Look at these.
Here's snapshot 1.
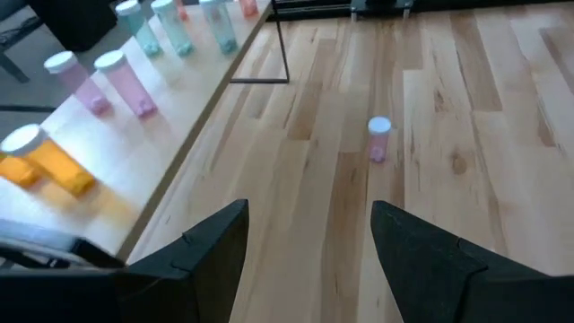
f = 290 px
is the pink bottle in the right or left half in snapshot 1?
left

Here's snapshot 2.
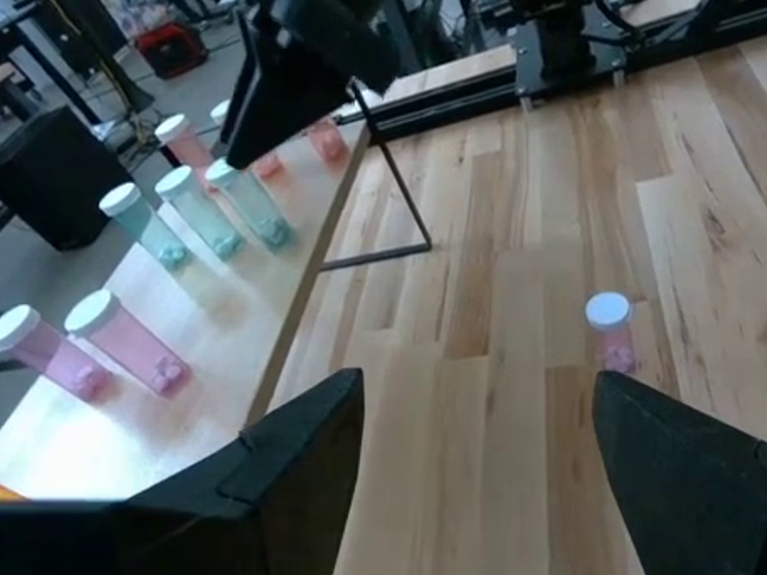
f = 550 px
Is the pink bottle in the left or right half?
left

